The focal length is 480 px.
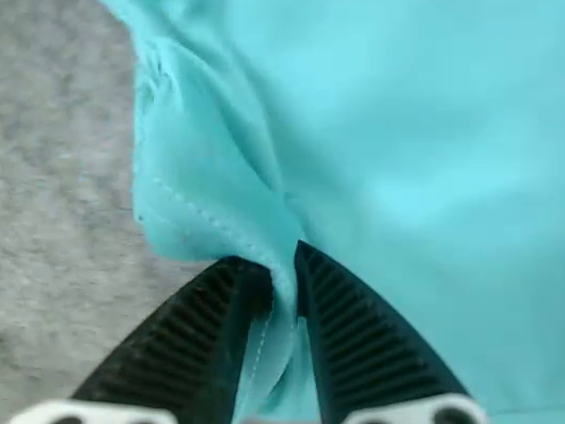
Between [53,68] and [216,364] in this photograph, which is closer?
[216,364]

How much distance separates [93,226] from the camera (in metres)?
0.175

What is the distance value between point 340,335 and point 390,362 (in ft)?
0.040

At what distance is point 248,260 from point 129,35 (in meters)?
0.070

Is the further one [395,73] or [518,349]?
[518,349]

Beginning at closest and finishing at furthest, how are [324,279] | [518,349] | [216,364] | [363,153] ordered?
[216,364]
[324,279]
[363,153]
[518,349]

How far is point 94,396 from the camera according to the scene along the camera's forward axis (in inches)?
3.29

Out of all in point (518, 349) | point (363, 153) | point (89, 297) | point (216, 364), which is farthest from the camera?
point (89, 297)

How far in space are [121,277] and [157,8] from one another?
0.103 metres

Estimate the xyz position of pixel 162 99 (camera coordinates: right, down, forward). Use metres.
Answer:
(-0.032, -0.031, 0.132)

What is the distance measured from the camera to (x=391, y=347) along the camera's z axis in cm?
9.2

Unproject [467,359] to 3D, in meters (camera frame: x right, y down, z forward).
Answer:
(0.065, 0.052, 0.171)

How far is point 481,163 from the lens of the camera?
0.135 metres

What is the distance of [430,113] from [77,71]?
10.2 cm

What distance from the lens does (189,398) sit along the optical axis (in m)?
0.084

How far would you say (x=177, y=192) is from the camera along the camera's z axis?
13.5cm

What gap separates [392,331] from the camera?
0.096m

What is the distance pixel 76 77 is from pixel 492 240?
13.4 cm

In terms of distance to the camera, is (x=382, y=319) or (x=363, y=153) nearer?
(x=382, y=319)

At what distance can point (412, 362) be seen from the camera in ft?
0.289

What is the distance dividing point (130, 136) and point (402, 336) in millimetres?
103

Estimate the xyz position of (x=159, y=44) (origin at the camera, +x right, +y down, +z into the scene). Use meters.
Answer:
(-0.032, -0.044, 0.127)

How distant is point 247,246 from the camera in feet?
0.437
